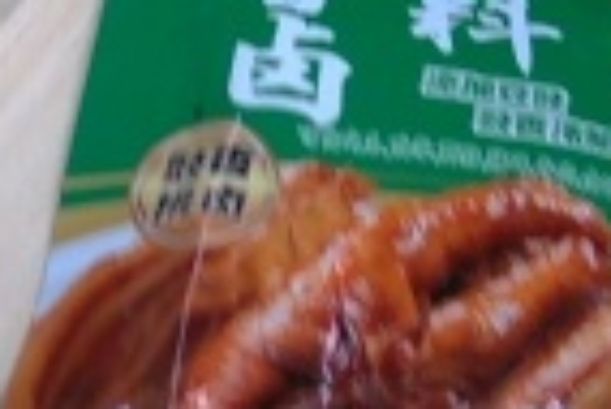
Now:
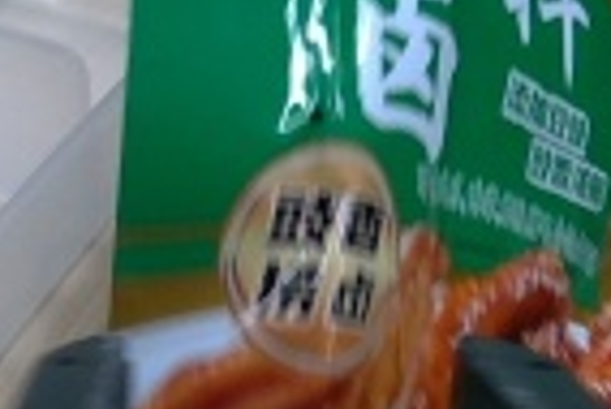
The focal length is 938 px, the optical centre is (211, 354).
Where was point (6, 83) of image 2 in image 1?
out of view
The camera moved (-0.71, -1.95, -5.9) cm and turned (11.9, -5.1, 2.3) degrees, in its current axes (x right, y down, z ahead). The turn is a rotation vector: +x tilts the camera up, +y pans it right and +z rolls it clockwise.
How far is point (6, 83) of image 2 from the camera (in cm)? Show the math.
Same point in image 1: out of view, so can't triangulate
Depth ≈ 25.3 cm
